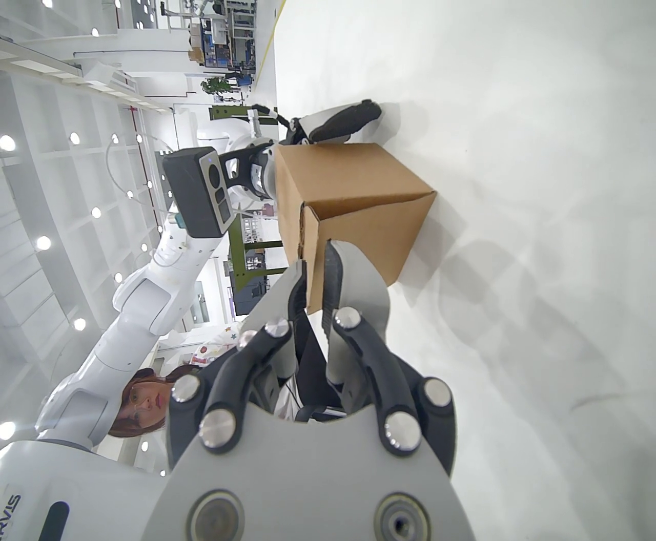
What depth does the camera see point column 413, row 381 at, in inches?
roughly 2.8 inches
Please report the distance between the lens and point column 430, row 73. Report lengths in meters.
roughly 0.130 meters
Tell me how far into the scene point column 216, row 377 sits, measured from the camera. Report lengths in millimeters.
roughly 74 millimeters
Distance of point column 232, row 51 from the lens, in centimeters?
roughly 464.1 centimeters
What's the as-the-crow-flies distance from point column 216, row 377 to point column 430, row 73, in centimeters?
roughly 17.7 centimeters
